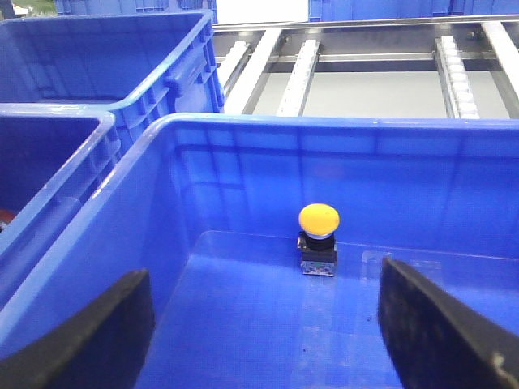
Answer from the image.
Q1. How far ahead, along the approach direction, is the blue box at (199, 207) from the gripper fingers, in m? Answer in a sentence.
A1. Moving straight along its axis, the tool tip reaches the level of the blue box at (199, 207) after 0.305 metres.

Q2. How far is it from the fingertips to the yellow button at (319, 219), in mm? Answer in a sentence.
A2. The yellow button at (319, 219) lies roughly 252 millimetres from the fingertips.

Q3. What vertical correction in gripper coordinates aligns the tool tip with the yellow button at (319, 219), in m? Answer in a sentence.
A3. In gripper coordinates, the vertical correction needed to align with the yellow button at (319, 219) is 0.085 metres down.

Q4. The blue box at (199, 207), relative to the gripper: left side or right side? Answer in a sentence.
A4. Measured against the claw, the blue box at (199, 207) lies left.

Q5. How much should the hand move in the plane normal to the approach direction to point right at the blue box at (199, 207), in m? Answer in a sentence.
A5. The sideways and vertical offset from the gripper's axis to the blue box at (199, 207) is 0.067 metres left and 0.105 metres down.

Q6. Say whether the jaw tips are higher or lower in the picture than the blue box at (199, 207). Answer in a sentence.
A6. In the picture, the jaw tips appear lower than the blue box at (199, 207).

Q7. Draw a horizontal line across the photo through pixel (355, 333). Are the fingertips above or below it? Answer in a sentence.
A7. In the photo, the fingertips are above pixel (355, 333).

